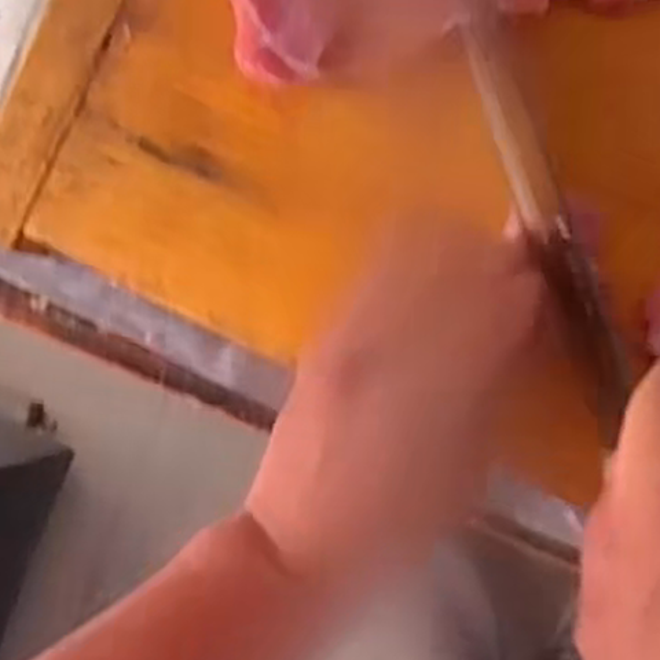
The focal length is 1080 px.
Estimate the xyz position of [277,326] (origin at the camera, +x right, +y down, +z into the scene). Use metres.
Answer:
(-0.021, -0.001, 0.443)

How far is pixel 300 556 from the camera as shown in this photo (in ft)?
1.222

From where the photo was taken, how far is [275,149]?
0.446 m

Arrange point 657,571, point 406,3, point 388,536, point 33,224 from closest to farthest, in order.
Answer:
point 657,571
point 388,536
point 406,3
point 33,224

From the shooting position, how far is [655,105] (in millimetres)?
417

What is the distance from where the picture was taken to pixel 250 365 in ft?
1.586

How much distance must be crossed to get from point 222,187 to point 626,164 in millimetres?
162

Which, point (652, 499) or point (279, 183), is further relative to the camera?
point (279, 183)

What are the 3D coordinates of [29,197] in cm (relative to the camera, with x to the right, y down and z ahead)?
(-12.4, -5.4, 46.4)

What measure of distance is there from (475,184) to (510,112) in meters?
0.030

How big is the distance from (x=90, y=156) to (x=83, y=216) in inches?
0.98

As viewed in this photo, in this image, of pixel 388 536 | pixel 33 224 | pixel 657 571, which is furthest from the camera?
pixel 33 224

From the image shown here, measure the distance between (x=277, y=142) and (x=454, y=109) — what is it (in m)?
0.074

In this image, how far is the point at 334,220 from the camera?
0.441 meters

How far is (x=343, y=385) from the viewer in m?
0.359

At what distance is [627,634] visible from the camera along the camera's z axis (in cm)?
29.0

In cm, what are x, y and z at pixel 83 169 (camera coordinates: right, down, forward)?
(-10.1, -6.6, 46.1)

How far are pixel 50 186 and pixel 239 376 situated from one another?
11.2cm

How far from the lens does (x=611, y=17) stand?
417 millimetres

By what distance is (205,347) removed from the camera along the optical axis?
1.596 feet

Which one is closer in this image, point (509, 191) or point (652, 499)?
point (652, 499)

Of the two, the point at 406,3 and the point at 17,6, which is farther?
the point at 17,6

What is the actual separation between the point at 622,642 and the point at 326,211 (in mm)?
218
